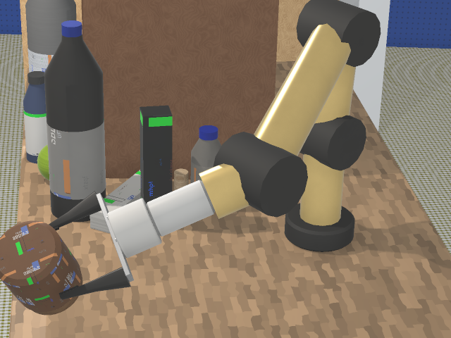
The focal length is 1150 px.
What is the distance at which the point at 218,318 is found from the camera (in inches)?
61.72

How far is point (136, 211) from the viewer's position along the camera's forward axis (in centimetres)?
141.2

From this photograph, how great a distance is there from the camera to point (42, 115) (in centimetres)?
194.0

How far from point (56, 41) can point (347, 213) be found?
24.00 inches

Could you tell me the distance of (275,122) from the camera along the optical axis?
4.796 ft

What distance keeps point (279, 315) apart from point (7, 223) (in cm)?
222.3

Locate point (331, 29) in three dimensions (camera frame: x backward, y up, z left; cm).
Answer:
(-159.0, 19.3, -14.7)

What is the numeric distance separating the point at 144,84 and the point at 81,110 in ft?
0.57

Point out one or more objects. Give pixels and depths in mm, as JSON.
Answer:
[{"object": "bottle", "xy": [74, 122], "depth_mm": 1723}, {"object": "jar", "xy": [38, 267], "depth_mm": 1373}]

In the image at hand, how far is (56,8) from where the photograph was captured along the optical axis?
1984mm

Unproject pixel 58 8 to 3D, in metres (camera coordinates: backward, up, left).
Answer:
(-1.985, 0.278, 0.289)

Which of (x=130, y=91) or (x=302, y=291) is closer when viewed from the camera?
(x=302, y=291)

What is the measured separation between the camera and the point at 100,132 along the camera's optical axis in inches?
69.20

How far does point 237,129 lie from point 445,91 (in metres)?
2.98

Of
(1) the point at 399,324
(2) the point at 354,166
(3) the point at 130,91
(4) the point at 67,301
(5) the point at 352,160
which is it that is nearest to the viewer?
(4) the point at 67,301

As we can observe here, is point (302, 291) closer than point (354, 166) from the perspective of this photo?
Yes

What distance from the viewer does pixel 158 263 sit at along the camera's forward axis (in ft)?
5.56

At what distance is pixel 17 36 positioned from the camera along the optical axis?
17.051ft
